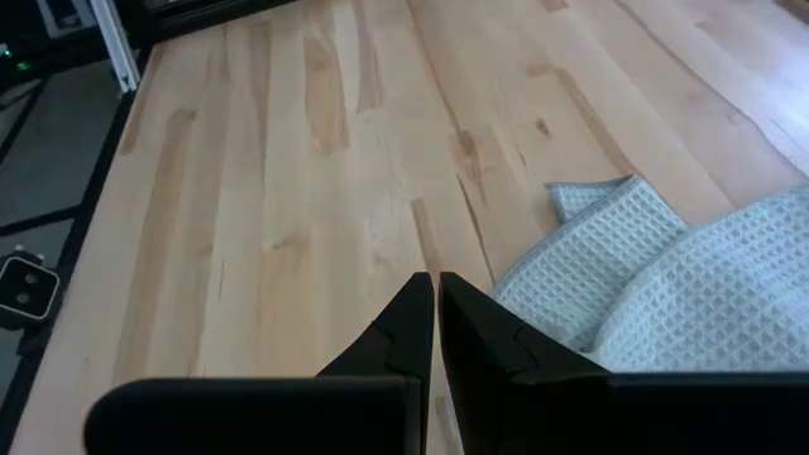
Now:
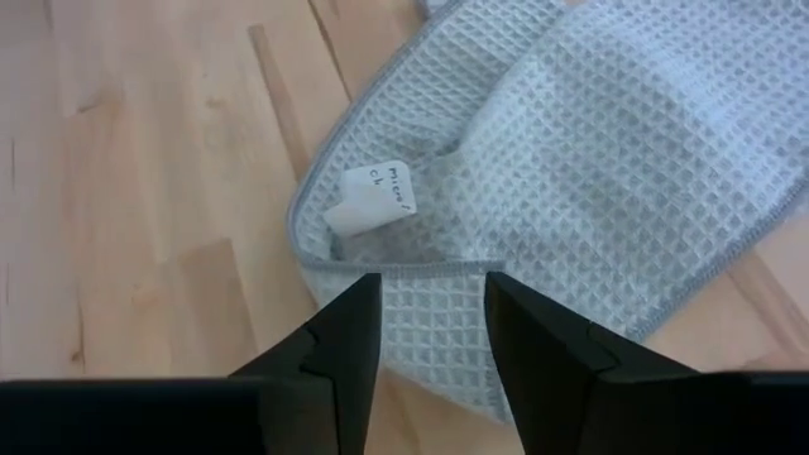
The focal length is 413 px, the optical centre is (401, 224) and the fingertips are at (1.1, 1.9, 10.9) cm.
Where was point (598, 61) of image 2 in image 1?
[717, 283]
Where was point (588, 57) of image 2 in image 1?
[708, 278]
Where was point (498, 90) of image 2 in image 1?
[627, 297]
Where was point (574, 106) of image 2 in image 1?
[695, 320]
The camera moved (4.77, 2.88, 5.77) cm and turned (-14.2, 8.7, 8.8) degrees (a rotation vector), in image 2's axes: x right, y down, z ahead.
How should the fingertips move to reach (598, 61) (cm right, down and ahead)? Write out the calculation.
In image 1: (717, 283)
Lens distortion: small
With the camera's turn undone = (717, 283) rotated by (14.2, -8.7, -8.8) degrees = (627, 139)
Shift in y = 139 - 61 = 78 px
Pixels from centre = 139 - 224 = -85 px
Depth = (focal length * move down - pixels from centre * move ahead) / shift = (413 * 2.88 - (-85) * 5.77) / 78 = (1189.44 - (-490.45)) / 78 = 1679.89 / 78 = 21.5 cm
Right of the camera: about 10.4 cm
Down from the camera: about -8.6 cm
Offset = (right, down, depth) - fingertips = (10.4, -8.6, 21.5) - (1.1, 1.9, 10.9) = (9.3, -10.5, 10.6) cm
Between the fingers? no
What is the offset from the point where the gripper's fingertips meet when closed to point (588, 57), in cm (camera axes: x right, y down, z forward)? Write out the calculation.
In image 1: (708, 278)
Lens distortion: small
With the camera's turn undone = (708, 278) rotated by (14.2, -8.7, -8.8) degrees = (619, 136)
Shift in y = 136 - 57 = 79 px
Pixels from centre = 136 - 224 = -88 px
Depth = (focal length * move down - pixels from centre * move ahead) / shift = (413 * 2.88 - (-88) * 5.77) / 79 = (1189.44 - (-507.76)) / 79 = 1697.2 / 79 = 21.5 cm
Right of the camera = (x - centre x) * depth / focal length = (588 - 401) * 21.5 / 413 = 9.7 cm
Down from the camera = (y - centre y) * depth / focal length = (57 - 224) * 21.5 / 413 = -8.7 cm
Offset = (right, down, depth) - fingertips = (9.7, -8.7, 21.5) - (1.1, 1.9, 10.9) = (8.6, -10.6, 10.6) cm
Between the fingers? no
